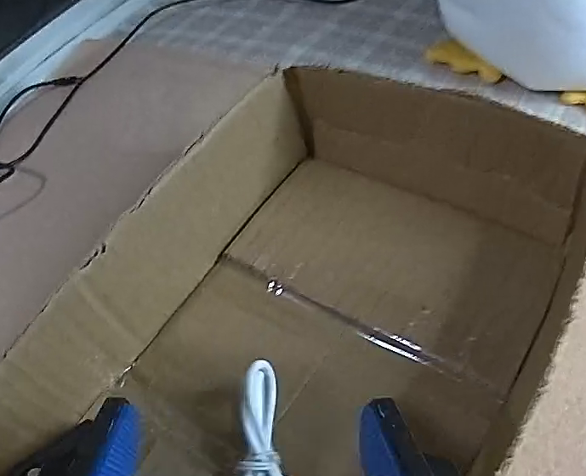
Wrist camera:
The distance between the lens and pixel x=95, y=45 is 18.6 inches.
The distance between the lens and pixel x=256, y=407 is 7.6 inches.
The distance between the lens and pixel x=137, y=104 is 15.2 inches.
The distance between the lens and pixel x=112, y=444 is 3.7 inches.
